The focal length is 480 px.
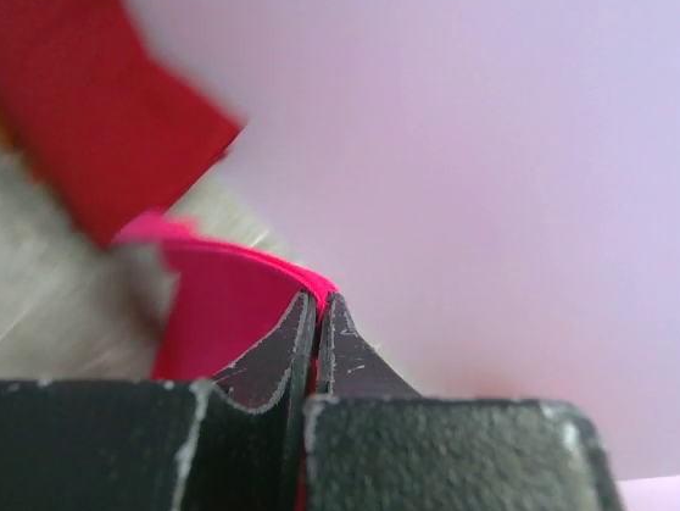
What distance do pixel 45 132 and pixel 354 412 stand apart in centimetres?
50.8

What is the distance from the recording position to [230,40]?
0.579 m

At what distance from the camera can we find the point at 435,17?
0.500 metres

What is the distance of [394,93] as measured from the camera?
22.21 inches

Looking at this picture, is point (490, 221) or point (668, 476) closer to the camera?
point (490, 221)

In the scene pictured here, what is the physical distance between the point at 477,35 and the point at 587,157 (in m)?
0.193

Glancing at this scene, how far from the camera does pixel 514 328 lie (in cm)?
74.3

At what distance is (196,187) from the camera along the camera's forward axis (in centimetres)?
68.1

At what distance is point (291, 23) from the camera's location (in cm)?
54.6

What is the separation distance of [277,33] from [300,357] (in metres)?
0.548

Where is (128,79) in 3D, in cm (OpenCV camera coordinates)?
(-24.2, -20.1, 53.9)

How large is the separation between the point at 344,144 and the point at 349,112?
45 millimetres

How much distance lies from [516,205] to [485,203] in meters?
0.038

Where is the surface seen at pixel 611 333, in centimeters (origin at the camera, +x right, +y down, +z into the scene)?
(40.0, 11.5, 69.7)

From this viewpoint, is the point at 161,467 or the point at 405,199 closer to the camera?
the point at 161,467

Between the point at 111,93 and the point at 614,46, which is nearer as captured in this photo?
the point at 614,46

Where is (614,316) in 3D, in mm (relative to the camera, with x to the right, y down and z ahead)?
(394, 87, 677)

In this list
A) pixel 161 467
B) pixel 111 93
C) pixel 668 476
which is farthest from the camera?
pixel 668 476

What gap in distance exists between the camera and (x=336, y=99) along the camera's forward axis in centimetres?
58.9

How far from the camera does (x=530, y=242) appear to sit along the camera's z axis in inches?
25.17

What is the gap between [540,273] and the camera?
26.22 inches

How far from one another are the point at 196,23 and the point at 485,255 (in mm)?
485

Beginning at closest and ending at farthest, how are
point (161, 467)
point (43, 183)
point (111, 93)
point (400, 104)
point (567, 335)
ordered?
point (161, 467)
point (43, 183)
point (111, 93)
point (400, 104)
point (567, 335)
